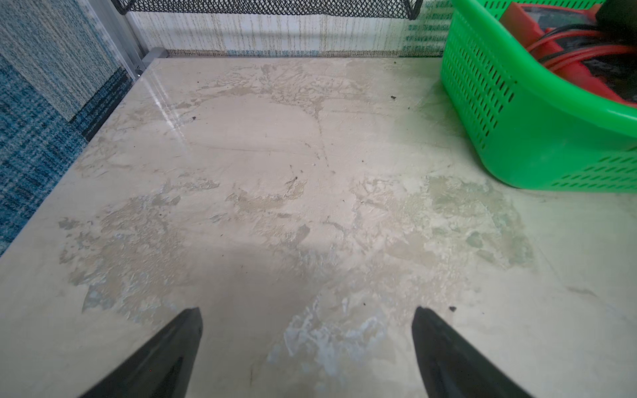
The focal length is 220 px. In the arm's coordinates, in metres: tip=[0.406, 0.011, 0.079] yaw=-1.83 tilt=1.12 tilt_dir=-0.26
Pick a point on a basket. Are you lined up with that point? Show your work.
Basket: pixel (554, 137)
Where the gripper would land if lowered straight down: (308, 337)
Error right in the image ≈ 0.167 m
Error up in the image ≈ 0.102 m
Image right, in the arm's axes = (cos(yaw), sin(yaw)) = (cos(-1.83), sin(-1.83)) = (-0.256, -0.967)
Image up, in the arm's axes = (-sin(yaw), cos(yaw)) = (0.967, -0.256)
Move = error right × image right + error up × image up = 0.167 × (-0.256, -0.967) + 0.102 × (0.967, -0.256) = (0.056, -0.188) m
Goal = tip + move = (0.406, 0.011) + (0.056, -0.188) = (0.462, -0.177) m
Distance to move = √(0.056² + (-0.188)²) = 0.196 m
Lined up (within 0.02 m)? 0.196 ≥ 0.02, so no
